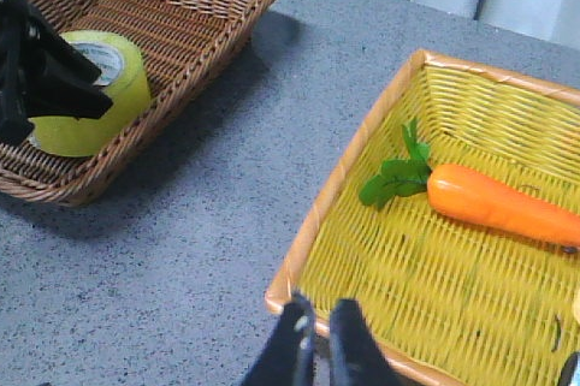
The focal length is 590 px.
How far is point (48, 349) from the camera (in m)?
0.399
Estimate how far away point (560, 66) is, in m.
0.612
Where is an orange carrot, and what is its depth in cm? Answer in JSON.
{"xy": [461, 194], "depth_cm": 44.3}
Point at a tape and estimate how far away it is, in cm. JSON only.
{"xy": [58, 135], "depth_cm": 47.1}
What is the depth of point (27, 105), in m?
0.399
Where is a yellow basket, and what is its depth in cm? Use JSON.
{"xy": [467, 303], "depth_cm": 42.0}
